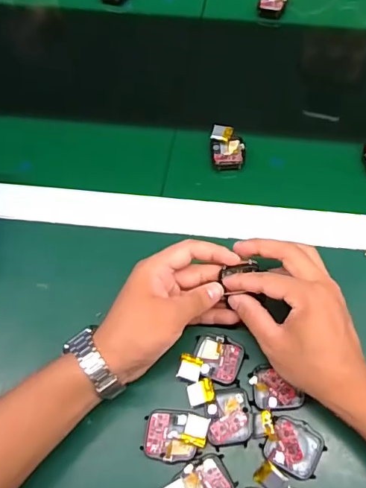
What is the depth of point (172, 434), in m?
0.352
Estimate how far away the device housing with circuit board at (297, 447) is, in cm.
35.4
